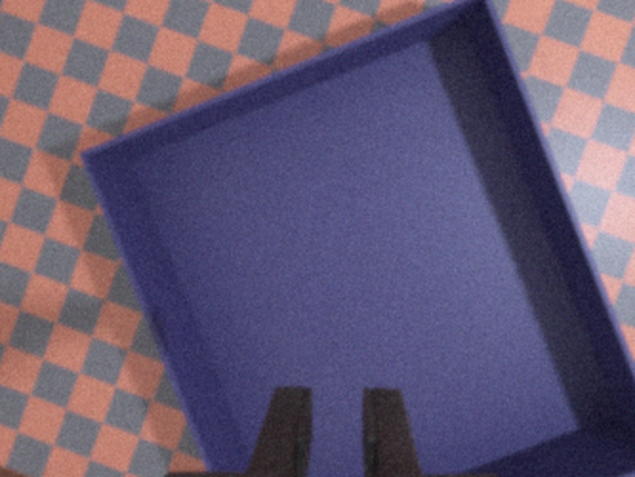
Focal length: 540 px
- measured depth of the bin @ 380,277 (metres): 0.314
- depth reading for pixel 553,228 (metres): 0.283
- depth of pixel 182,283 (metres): 0.325
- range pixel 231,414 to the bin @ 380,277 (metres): 0.118
